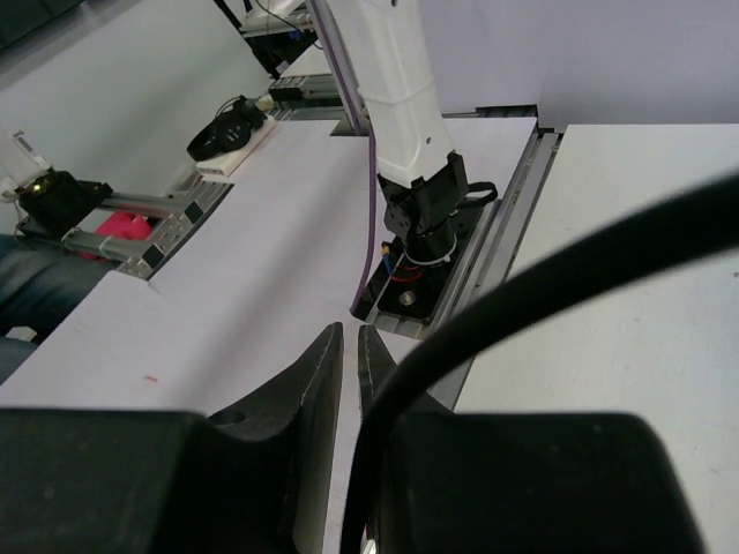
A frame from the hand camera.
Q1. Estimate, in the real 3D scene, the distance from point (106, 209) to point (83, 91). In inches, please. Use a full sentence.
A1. The direct distance between point (106, 209) and point (83, 91) works out to 60.2 in.

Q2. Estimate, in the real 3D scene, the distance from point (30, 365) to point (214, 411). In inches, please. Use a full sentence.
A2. The direct distance between point (30, 365) and point (214, 411) works out to 15.3 in.

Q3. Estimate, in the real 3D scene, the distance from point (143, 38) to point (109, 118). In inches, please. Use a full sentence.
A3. The direct distance between point (143, 38) and point (109, 118) works out to 17.6 in.

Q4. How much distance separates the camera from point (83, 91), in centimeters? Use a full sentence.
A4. Point (83, 91) appears at a camera distance of 205.7 cm.

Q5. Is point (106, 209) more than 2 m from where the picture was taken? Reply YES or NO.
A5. NO

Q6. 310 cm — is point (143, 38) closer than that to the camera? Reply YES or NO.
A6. YES

